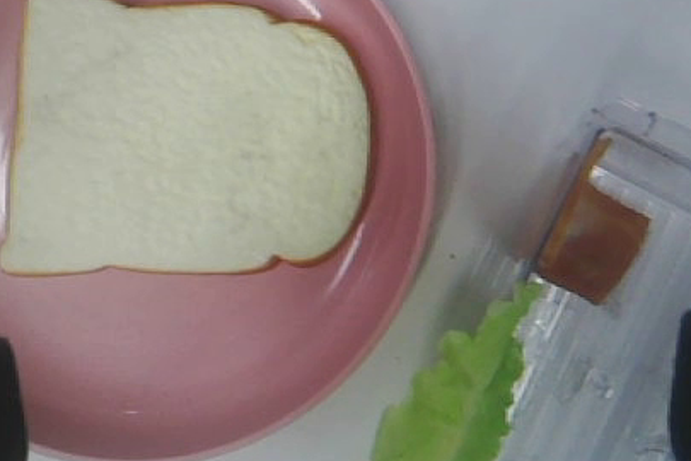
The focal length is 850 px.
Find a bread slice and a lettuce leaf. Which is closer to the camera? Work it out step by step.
Bread slice: pixel (191, 137), depth ≈ 30.8 cm
Lettuce leaf: pixel (439, 439), depth ≈ 27.3 cm
Comparison: 27.3 < 30.8
Answer: lettuce leaf
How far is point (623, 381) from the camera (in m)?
0.35
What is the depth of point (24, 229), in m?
0.30
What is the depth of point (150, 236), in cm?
30.9
